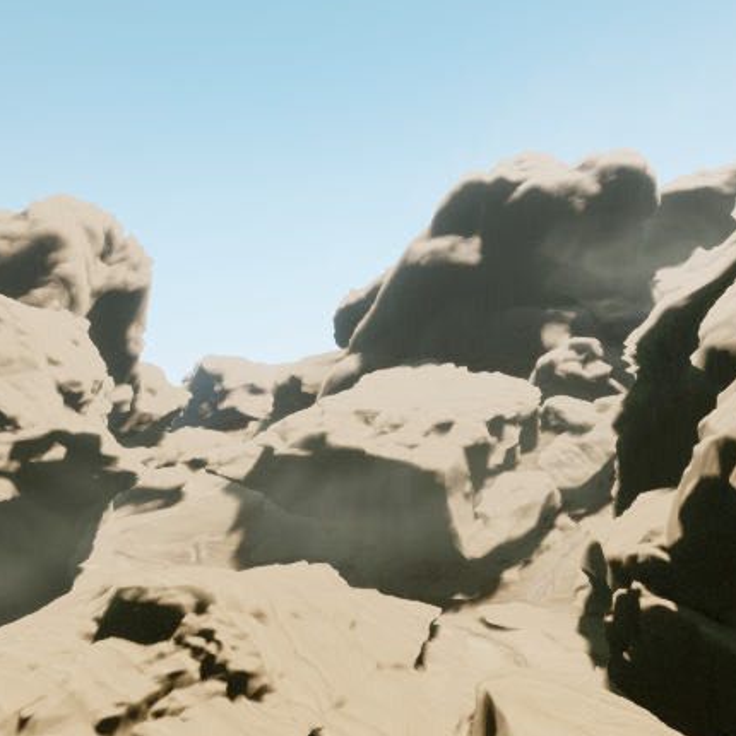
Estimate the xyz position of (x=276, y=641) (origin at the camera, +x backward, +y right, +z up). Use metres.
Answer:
(-21.97, -3.74, -11.39)

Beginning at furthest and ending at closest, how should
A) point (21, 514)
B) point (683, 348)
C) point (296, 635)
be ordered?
point (21, 514), point (683, 348), point (296, 635)

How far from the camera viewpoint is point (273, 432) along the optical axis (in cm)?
5915

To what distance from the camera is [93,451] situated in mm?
51647

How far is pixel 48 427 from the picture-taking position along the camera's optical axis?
50.8 meters

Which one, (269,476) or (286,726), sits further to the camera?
(269,476)

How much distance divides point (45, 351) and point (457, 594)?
47.8m

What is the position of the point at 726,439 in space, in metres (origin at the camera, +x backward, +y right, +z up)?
(-15.53, 10.75, -2.16)

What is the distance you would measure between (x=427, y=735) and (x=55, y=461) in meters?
39.9

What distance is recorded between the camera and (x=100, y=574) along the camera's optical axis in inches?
2565

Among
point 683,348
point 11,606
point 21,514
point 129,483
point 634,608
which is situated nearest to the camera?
point 634,608

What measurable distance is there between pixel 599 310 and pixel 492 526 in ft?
156

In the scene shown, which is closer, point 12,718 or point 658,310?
point 12,718

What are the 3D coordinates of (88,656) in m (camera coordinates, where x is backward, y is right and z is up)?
(-18.15, -9.33, -9.75)

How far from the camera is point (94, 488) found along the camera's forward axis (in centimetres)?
5141

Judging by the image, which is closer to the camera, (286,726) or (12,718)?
(12,718)

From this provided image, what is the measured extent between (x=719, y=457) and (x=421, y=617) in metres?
20.4

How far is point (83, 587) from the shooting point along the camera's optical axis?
31165mm

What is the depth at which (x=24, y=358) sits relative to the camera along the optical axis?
56130mm

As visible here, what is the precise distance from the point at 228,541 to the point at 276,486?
23900 millimetres

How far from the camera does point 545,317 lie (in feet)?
244

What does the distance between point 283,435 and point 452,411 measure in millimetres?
18045

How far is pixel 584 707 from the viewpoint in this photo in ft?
35.0
